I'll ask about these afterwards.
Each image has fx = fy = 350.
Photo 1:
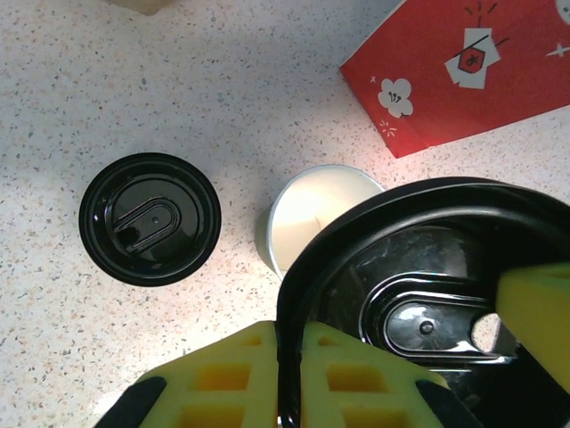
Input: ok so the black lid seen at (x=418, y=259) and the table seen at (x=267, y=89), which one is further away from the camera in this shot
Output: table
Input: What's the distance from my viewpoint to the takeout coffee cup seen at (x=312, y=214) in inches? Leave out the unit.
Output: 12.4
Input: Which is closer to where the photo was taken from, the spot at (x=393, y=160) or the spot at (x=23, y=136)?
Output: spot at (x=23, y=136)
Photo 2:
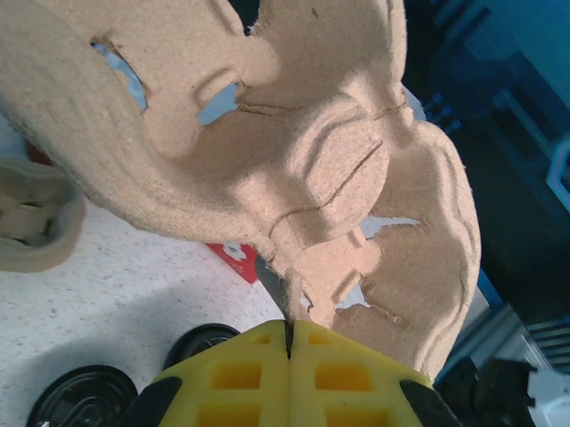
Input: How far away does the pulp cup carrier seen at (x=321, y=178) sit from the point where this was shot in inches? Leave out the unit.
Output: 3.6
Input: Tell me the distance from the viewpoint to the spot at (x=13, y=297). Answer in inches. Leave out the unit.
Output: 14.6
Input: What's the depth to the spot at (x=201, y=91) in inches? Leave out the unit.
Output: 4.1
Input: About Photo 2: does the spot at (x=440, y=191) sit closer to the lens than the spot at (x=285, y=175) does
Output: nope
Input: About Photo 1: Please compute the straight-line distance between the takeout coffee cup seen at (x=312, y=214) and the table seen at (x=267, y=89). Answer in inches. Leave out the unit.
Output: 4.8
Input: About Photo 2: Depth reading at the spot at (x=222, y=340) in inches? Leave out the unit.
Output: 12.9
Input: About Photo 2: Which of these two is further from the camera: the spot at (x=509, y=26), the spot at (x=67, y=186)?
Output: spot at (x=509, y=26)
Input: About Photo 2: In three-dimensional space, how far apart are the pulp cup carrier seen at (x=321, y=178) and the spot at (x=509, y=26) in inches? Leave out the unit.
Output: 29.7
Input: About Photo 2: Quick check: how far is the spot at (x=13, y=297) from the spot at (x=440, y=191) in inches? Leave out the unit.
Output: 17.2
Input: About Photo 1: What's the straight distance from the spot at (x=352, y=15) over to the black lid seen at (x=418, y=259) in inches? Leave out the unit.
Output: 12.8
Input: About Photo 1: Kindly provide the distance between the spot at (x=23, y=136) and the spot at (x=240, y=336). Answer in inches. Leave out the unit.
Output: 10.9
